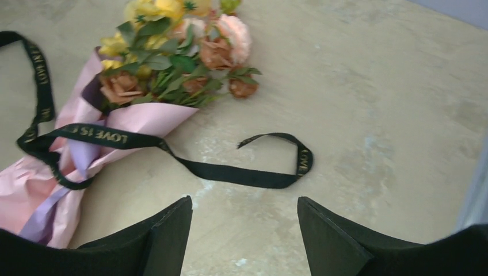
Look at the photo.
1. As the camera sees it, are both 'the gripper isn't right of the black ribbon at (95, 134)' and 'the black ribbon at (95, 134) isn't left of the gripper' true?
no
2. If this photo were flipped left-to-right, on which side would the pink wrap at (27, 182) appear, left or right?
right
